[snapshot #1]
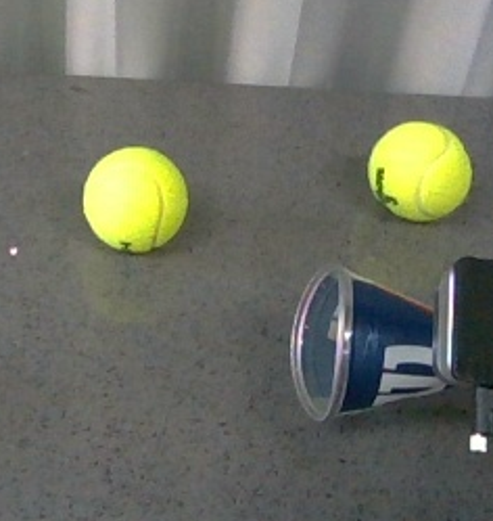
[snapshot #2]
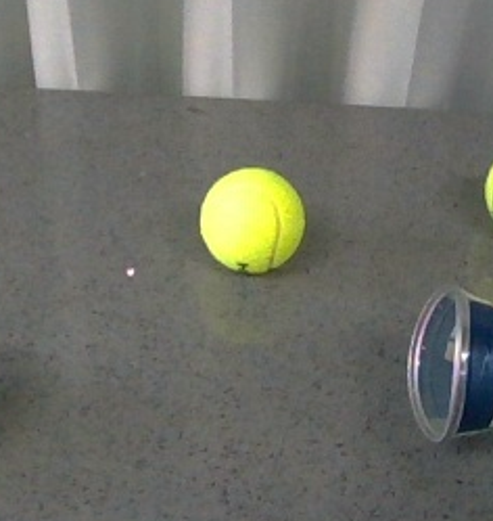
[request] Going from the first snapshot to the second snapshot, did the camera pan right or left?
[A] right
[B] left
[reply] [B]
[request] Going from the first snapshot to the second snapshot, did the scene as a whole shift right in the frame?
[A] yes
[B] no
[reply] [A]
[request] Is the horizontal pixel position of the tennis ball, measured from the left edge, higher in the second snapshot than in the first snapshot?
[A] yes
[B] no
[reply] [A]
